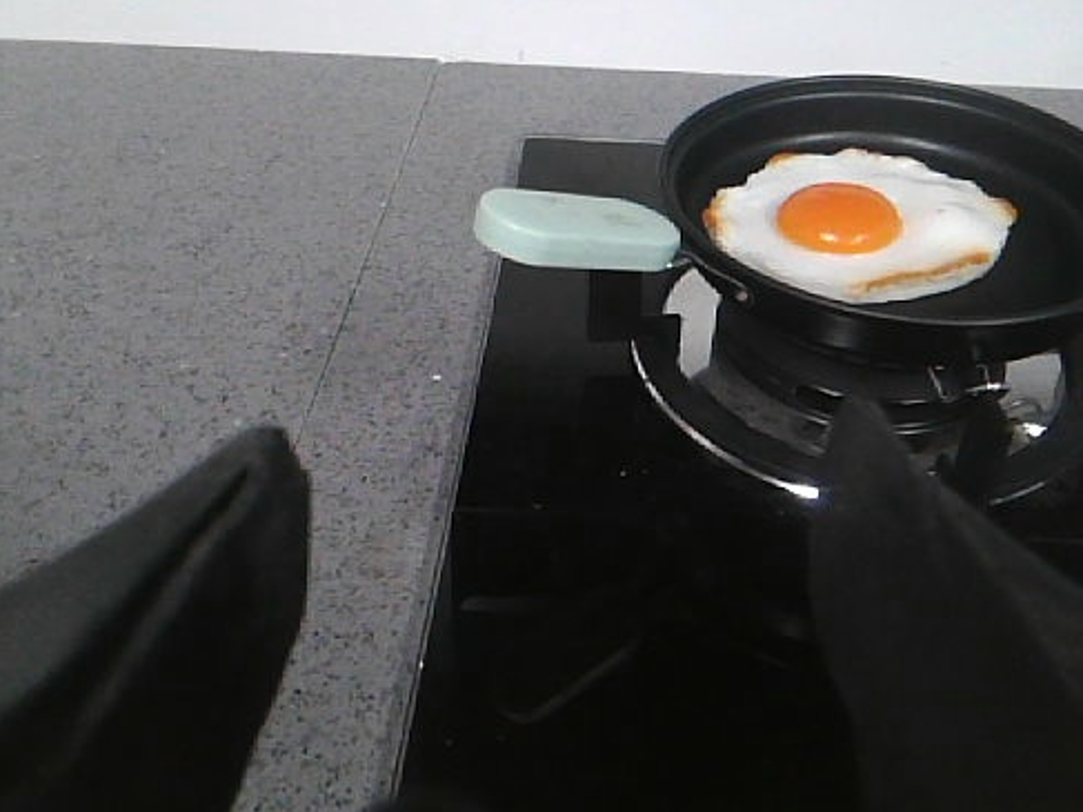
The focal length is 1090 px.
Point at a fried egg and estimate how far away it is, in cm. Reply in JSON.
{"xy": [855, 225], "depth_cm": 37.8}
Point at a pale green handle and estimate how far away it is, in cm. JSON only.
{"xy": [543, 228], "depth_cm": 29.9}
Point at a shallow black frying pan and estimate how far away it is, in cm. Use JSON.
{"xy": [1081, 243], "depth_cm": 38.4}
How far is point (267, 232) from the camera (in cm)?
50.4
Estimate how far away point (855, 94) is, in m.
0.450
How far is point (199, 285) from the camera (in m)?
0.467
